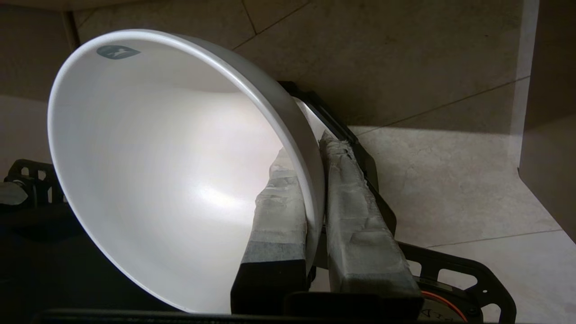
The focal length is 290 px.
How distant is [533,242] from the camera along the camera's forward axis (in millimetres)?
649

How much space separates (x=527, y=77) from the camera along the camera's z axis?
0.557m

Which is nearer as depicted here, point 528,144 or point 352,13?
point 528,144

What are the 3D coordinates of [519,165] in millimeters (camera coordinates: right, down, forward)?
(463, 6, 574)

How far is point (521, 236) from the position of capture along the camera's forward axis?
65.5cm

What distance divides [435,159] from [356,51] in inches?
12.35

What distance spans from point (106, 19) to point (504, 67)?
1.119 m

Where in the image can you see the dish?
(171, 171)

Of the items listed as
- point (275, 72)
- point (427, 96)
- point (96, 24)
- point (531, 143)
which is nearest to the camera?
point (531, 143)

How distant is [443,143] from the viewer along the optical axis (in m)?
0.660

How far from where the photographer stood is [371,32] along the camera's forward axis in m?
0.648

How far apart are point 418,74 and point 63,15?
3.688 feet

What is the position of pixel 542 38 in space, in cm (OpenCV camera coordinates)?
(42.1, -20.6, 47.5)

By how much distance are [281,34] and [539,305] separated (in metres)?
0.912

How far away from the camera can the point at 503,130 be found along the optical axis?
0.603 m

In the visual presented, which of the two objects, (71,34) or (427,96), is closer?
(427,96)

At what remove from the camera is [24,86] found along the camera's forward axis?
0.898 metres

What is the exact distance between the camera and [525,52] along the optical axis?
546 millimetres
